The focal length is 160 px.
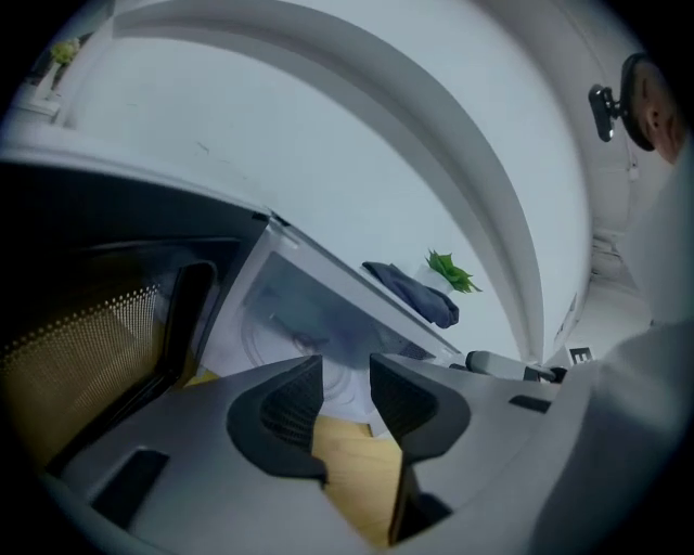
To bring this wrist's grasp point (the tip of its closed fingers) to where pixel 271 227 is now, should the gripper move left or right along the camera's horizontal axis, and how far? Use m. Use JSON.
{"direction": "left", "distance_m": 0.078}

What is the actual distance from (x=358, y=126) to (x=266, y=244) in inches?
18.05

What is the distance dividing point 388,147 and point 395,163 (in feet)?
0.16

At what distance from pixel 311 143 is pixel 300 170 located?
0.08m

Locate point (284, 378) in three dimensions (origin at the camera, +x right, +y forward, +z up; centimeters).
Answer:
(-2.9, 6.5, -4.7)

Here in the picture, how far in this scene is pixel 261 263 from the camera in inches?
6.12

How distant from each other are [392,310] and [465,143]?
0.53 m

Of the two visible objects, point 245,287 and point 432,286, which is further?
point 432,286

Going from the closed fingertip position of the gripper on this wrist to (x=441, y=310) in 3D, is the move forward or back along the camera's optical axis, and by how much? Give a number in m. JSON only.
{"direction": "forward", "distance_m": 0.135}

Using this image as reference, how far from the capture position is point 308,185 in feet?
1.29

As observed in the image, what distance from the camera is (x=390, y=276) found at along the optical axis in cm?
26.1

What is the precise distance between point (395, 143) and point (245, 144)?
0.42 m

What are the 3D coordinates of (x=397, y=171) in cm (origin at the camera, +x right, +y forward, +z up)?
(14.5, 41.4, 30.6)

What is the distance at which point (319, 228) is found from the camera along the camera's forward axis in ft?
1.41

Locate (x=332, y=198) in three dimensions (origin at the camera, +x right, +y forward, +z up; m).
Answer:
(-0.040, 0.413, 0.211)

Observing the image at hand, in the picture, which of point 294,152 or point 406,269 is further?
point 406,269

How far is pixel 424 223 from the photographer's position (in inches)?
18.57

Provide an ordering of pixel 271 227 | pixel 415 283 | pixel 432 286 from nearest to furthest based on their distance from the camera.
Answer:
pixel 271 227 < pixel 415 283 < pixel 432 286

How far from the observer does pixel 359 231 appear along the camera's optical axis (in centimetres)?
45.0

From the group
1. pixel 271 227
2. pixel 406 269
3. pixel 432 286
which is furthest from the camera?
pixel 406 269

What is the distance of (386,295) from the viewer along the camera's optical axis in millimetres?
184

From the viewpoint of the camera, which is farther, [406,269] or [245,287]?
[406,269]

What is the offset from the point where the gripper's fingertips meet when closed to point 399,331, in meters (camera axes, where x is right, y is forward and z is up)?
(0.063, 0.099, -0.019)

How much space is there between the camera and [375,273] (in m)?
0.26

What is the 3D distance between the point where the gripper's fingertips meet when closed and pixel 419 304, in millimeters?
175

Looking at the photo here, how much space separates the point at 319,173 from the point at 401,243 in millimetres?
308

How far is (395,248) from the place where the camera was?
1.574 feet
